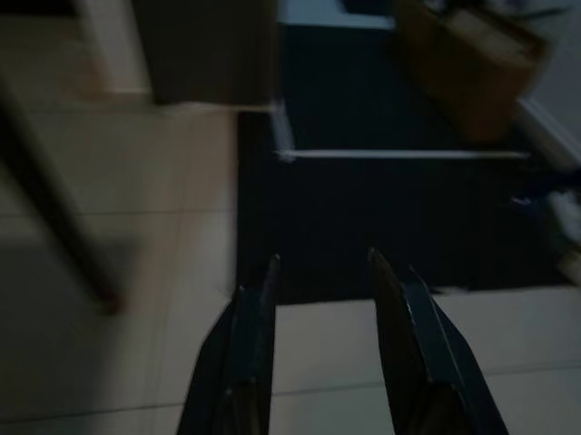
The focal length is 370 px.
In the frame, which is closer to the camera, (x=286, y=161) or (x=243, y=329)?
(x=243, y=329)

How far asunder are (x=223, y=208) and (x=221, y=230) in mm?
79

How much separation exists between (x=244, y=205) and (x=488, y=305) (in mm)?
690

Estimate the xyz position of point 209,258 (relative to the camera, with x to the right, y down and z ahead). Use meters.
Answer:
(-0.214, 0.106, 0.927)

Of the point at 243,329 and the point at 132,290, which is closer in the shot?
the point at 243,329

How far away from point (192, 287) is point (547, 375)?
0.836 m

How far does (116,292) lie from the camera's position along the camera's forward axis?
81.7 centimetres

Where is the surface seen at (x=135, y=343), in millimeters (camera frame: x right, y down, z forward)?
(-343, 274, 792)

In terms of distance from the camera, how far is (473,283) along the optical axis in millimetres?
959

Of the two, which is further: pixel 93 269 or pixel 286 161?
pixel 286 161

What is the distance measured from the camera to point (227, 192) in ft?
3.545

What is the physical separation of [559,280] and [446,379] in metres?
1.169

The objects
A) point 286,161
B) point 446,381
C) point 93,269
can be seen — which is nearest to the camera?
point 446,381

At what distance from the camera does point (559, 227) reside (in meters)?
1.081

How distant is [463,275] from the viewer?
0.971 m

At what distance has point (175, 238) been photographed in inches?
37.59

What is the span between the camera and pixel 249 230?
3.267ft

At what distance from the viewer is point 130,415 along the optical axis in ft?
2.334

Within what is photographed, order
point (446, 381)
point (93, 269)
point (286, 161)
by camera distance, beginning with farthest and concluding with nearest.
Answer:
point (286, 161)
point (93, 269)
point (446, 381)

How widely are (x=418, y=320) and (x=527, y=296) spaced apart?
1.065m

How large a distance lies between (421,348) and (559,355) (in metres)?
1.034

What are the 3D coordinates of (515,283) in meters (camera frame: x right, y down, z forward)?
(0.582, 0.177, 0.973)

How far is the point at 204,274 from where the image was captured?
2.947 feet
